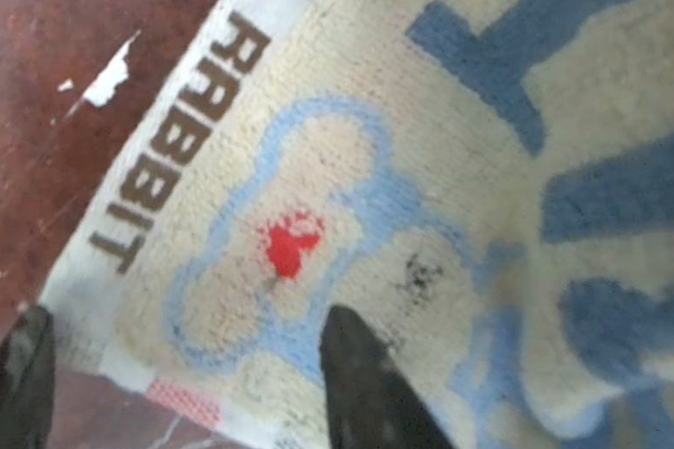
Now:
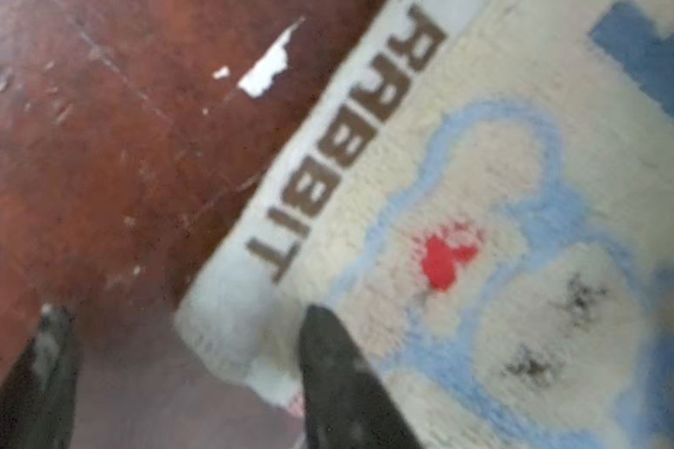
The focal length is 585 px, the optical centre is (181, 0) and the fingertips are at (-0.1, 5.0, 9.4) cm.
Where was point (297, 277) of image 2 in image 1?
[143, 268]
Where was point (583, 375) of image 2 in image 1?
[423, 349]
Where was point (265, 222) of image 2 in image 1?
[106, 217]
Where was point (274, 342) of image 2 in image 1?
[126, 331]
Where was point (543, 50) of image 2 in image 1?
[362, 50]
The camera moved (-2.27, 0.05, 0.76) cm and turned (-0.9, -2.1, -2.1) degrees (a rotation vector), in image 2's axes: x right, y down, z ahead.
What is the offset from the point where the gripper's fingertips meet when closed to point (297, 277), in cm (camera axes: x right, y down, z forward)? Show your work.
In image 1: (143, 268)
Lens distortion: small
Without the rotation = (143, 268) rotated by (0.9, 2.1, 2.1) degrees = (155, 255)
Shift in x = 155 - 297 = -142 px
Pixels from centre = 155 - 181 = -26 px
Depth = (focal length * move right - pixels from centre * move ahead) / shift = (585 * (-2.27) - (-26) * 0.76) / (-142) = (-1327.95 - (-19.76)) / (-142) = -1308.19 / (-142) = 9.2 cm
Right of the camera ≈ 1.8 cm
Down from the camera ≈ 4.1 cm
From the fingertips = (right, down, depth) - fingertips = (1.8, 4.1, 9.2) - (-0.1, 5.0, 9.4) = (1.9, -0.9, -0.2) cm
Between the fingers? yes
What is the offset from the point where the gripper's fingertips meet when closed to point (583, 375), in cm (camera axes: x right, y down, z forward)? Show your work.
In image 1: (423, 349)
Lens distortion: small
Without the rotation = (423, 349) rotated by (0.9, 2.1, 2.1) degrees = (433, 351)
Shift in x = 433 - 583 = -150 px
Pixels from centre = 433 - 181 = 252 px
Depth = (focal length * move right - pixels from centre * move ahead) / shift = (585 * (-2.27) - 252 * 0.76) / (-150) = (-1327.95 - 191.52) / (-150) = -1519.47 / (-150) = 10.1 cm
Right of the camera ≈ 7.0 cm
Down from the camera ≈ 6.1 cm
From the fingertips = (right, down, depth) - fingertips = (7.0, 6.1, 10.1) - (-0.1, 5.0, 9.4) = (7.1, 1.1, 0.7) cm
Between the fingers? no
